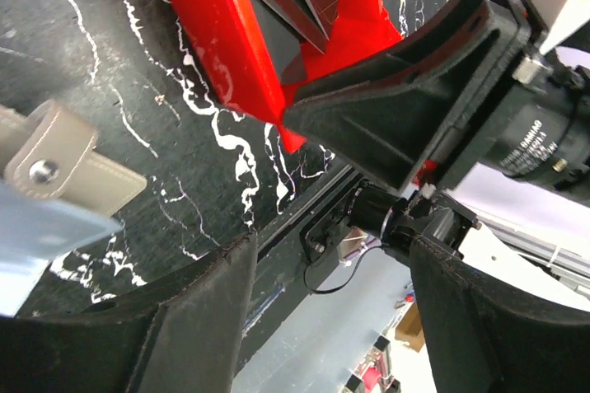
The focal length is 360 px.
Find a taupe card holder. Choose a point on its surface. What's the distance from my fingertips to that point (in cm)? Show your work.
Where the fingertips would meet: at (331, 241), depth: about 14.9 cm
Taupe card holder: at (49, 164), depth: about 14.0 cm
Forward = object depth - fingertip depth = 14.0 - 14.9 = -0.9 cm
Right of the fingertips: about -11.3 cm
Down from the fingertips: about -3.1 cm
Distance = sqrt(forward^2 + right^2 + down^2) = sqrt((-0.9)^2 + (-11.3)^2 + (-3.1)^2) = 11.8 cm
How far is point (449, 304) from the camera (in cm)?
9.7
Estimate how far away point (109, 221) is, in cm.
18.3
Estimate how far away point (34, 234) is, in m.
0.18
